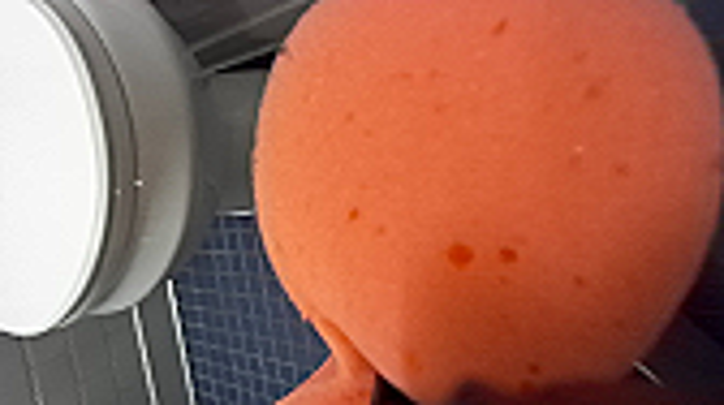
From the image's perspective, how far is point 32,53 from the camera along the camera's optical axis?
0.27 metres

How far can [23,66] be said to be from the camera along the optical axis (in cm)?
27.5

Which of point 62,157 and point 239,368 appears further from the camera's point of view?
point 239,368

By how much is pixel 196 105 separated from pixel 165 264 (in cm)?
15.8

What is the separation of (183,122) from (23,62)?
0.12 metres

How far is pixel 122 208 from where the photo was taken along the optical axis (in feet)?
0.95

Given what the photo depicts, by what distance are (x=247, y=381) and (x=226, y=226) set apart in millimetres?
413

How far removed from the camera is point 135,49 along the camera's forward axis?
0.28 meters

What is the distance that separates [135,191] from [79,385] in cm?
87.0

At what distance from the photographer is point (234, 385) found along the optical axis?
100.9cm

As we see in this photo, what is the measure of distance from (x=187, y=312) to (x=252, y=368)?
0.871 ft

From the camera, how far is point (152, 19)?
0.29m

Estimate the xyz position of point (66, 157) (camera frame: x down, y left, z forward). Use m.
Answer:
(-0.036, 0.213, 0.279)

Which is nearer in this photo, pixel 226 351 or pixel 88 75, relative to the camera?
pixel 88 75

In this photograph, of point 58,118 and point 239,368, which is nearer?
point 58,118

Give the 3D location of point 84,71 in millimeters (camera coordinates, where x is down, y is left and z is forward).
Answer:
(-92, 183, 255)

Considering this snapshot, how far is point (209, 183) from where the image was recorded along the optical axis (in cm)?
34.0

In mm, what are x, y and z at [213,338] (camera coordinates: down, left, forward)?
(362, 378, 1026)

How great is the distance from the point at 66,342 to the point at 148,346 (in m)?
0.20

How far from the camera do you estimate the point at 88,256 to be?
0.30 meters

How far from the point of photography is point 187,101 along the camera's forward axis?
298mm
